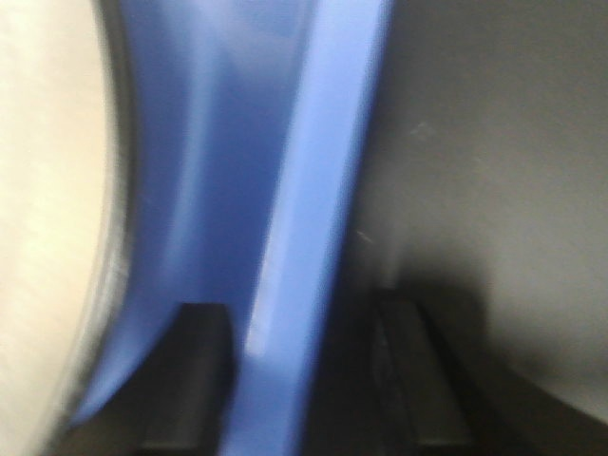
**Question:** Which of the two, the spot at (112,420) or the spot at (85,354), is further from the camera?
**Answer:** The spot at (85,354)

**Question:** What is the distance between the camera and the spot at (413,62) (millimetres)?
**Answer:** About 121 mm

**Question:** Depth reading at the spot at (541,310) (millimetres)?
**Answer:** About 120 mm

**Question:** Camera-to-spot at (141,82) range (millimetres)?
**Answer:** About 132 mm

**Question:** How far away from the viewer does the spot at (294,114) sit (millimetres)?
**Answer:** About 108 mm

